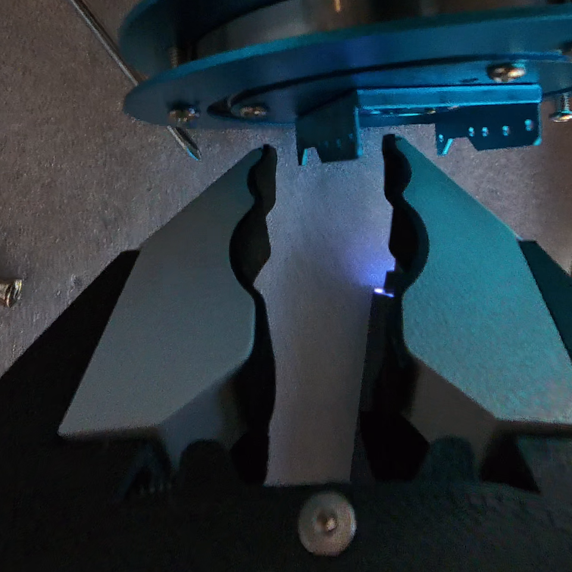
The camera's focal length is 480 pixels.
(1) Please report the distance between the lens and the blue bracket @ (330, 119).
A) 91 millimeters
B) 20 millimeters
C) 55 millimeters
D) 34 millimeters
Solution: A
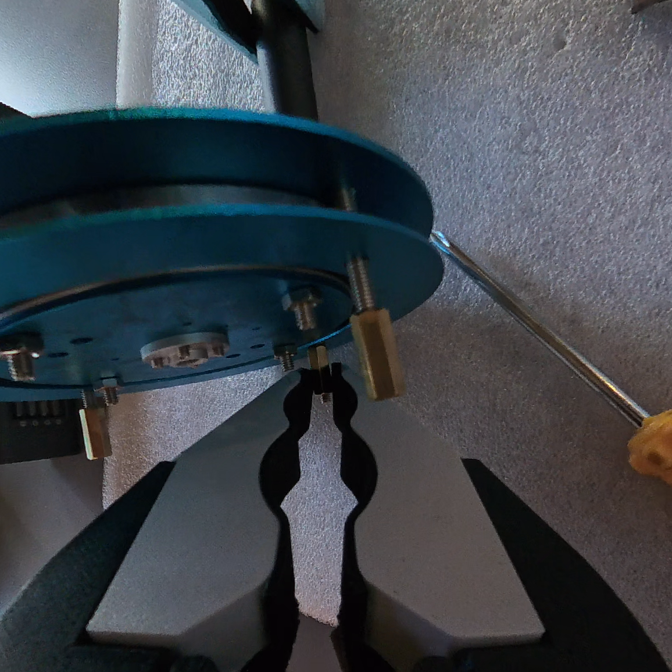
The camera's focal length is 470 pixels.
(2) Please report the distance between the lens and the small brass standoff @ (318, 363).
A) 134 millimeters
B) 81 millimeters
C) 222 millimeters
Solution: A
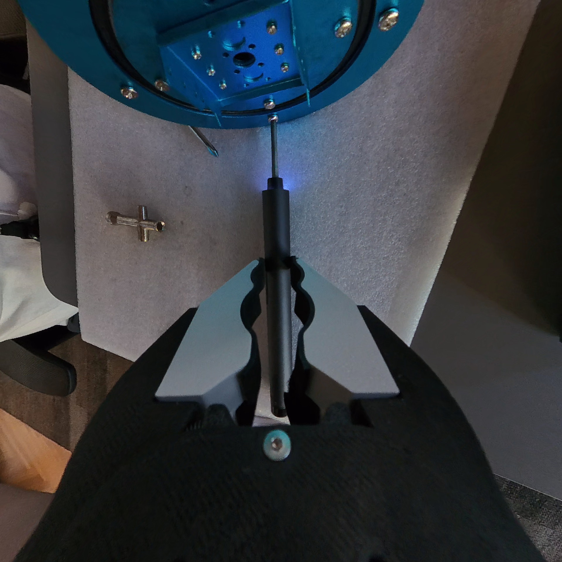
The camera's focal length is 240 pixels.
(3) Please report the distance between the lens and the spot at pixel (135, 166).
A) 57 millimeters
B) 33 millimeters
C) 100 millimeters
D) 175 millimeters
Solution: D
